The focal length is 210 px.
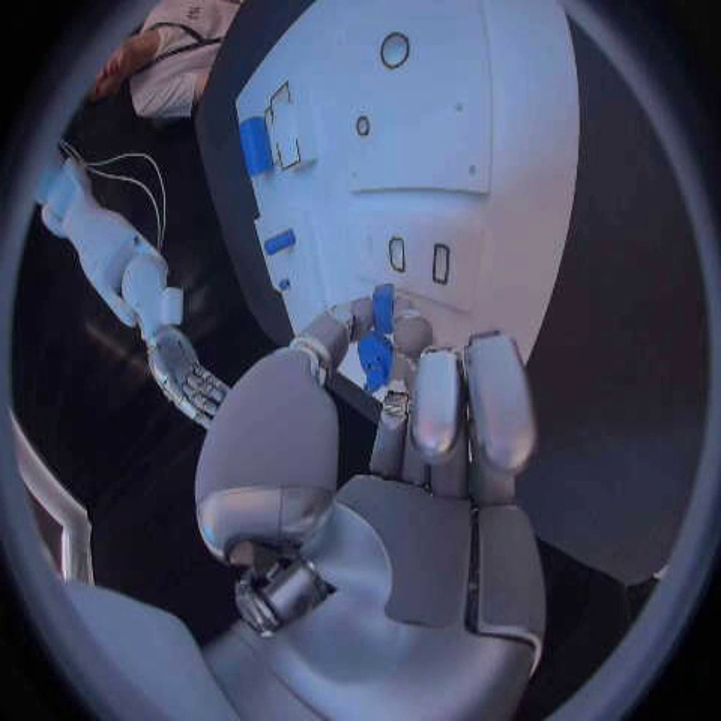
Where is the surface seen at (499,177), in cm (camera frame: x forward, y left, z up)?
(8.1, -7.6, 8.3)

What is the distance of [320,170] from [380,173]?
0.256ft

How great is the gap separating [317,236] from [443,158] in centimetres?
15.6

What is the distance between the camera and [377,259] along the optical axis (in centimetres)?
16.9

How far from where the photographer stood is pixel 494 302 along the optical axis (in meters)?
0.120

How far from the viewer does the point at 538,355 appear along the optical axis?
11.7 cm

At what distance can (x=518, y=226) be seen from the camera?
87 mm

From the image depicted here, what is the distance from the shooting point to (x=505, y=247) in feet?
0.323

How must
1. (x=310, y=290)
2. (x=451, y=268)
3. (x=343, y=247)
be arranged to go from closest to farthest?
(x=451, y=268) < (x=343, y=247) < (x=310, y=290)

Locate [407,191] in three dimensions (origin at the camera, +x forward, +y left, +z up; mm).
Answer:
(122, -30, 96)

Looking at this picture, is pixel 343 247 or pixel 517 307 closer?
pixel 517 307

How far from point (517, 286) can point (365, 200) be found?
0.414 feet

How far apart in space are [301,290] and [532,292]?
0.271 metres

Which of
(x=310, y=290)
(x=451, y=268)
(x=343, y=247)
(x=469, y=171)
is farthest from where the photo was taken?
(x=310, y=290)

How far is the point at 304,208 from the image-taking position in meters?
0.201

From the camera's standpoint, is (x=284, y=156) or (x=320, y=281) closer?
(x=284, y=156)

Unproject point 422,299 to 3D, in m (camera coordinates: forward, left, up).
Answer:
(0.159, -0.048, 0.041)

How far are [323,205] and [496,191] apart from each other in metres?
0.160

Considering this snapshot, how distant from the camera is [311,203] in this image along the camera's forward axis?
191 millimetres

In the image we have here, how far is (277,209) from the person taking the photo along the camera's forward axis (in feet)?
0.777

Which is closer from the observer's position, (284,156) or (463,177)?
(463,177)

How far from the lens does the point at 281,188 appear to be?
0.211 m

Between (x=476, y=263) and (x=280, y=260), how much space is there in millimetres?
261
